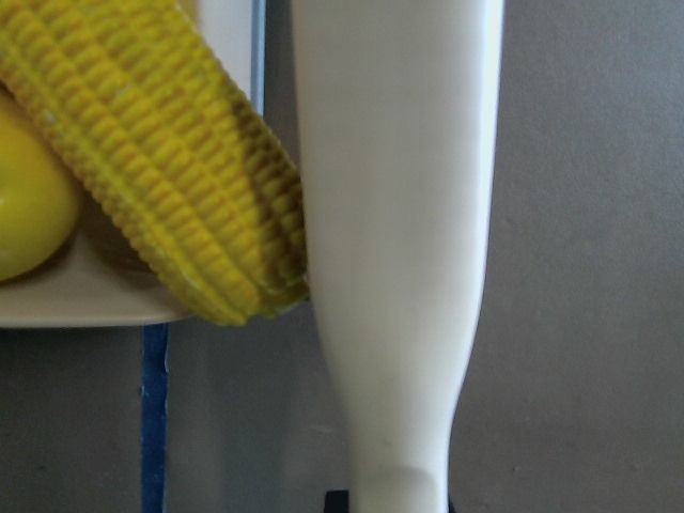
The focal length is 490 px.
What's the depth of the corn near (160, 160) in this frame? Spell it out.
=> four inches
